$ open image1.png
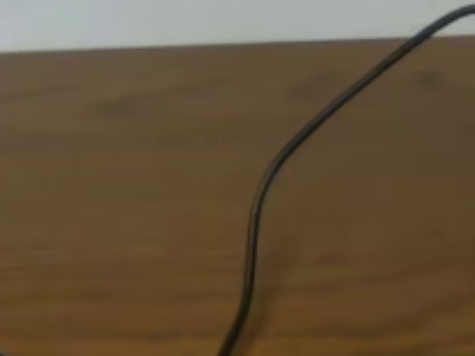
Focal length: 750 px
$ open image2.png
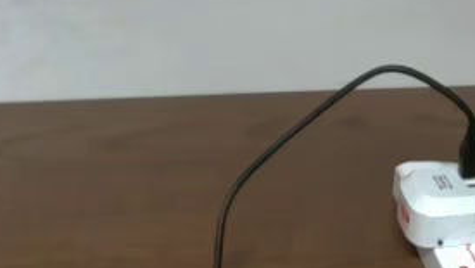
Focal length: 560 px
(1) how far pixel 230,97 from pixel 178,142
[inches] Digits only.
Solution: 4.3
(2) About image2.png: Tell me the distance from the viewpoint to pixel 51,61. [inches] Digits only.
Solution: 24.4
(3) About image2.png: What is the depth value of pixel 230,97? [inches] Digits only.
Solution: 24.6
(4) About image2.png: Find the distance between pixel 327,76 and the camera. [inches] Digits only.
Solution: 24.5
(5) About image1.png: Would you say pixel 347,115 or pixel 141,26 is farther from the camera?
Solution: pixel 141,26
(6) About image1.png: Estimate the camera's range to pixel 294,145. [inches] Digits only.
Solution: 18.2
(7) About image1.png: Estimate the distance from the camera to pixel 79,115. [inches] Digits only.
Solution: 21.4
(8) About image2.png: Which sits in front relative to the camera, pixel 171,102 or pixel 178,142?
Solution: pixel 178,142
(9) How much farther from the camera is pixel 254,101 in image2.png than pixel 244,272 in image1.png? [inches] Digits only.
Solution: 9.2
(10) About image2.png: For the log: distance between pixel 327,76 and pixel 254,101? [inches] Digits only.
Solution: 3.4
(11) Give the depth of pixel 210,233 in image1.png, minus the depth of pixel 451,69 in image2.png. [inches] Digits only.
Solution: -8.0
